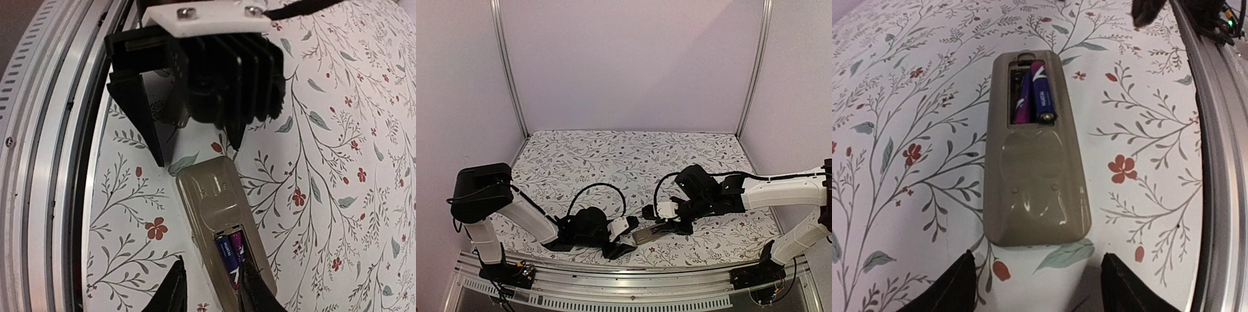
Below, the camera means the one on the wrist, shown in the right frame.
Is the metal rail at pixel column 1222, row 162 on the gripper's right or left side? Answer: right
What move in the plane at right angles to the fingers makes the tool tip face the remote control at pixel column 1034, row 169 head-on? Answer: left by 2 mm, up by 39 mm
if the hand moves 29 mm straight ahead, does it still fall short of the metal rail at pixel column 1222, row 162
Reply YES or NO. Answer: YES
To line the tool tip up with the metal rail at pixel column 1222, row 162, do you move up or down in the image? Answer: up
